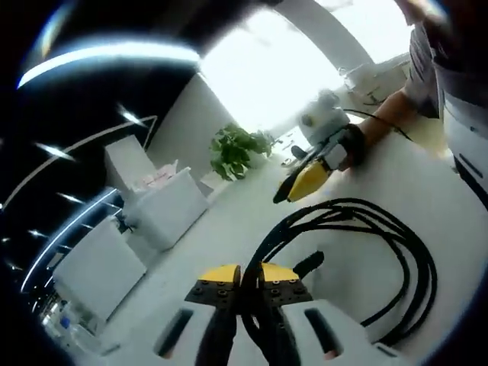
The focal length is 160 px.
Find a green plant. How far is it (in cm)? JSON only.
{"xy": [231, 145], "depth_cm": 89.9}
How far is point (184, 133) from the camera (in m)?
2.953
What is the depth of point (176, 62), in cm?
184.5
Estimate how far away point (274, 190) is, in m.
0.427
